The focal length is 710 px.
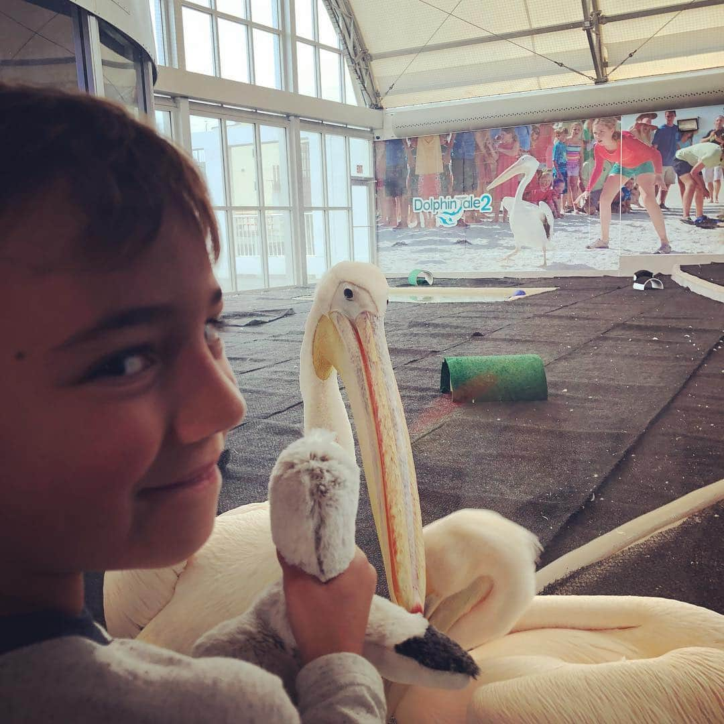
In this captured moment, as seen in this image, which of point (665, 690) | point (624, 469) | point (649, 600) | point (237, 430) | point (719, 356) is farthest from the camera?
point (719, 356)

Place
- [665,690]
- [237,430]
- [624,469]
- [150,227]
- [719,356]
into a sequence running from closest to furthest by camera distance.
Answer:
[150,227] → [665,690] → [624,469] → [237,430] → [719,356]

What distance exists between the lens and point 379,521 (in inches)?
37.5

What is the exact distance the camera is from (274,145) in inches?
430

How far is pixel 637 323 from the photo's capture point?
5445 millimetres

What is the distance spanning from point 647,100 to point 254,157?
19.5ft

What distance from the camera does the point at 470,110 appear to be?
11.6 metres

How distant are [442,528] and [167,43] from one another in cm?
958

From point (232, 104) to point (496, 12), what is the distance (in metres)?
4.40

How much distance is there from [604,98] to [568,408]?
9341 millimetres

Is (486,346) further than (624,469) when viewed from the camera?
Yes

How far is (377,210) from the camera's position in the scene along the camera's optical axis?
13164 millimetres

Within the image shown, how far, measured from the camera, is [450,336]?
5.15 meters

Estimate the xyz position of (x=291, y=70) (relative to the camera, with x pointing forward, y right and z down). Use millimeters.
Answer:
(10891, -1077, -4479)

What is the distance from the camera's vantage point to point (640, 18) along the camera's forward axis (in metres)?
10.4

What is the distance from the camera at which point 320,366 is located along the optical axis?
4.15 ft

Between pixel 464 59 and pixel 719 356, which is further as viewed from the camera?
pixel 464 59

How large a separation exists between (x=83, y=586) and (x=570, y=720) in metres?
0.56

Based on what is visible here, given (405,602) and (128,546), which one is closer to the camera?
(128,546)

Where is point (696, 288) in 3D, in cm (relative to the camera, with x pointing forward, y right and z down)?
(741, 351, -77)

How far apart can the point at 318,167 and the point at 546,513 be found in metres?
10.6

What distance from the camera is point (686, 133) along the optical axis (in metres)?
10.8

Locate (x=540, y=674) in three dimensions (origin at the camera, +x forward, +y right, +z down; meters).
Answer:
(0.82, 0.21, 0.36)
